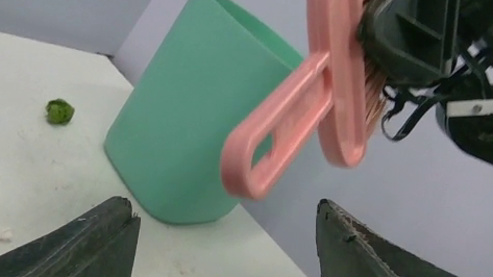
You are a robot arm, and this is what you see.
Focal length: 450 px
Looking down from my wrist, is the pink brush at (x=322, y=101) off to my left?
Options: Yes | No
No

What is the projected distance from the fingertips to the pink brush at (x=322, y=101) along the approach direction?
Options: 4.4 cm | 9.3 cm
4.4 cm

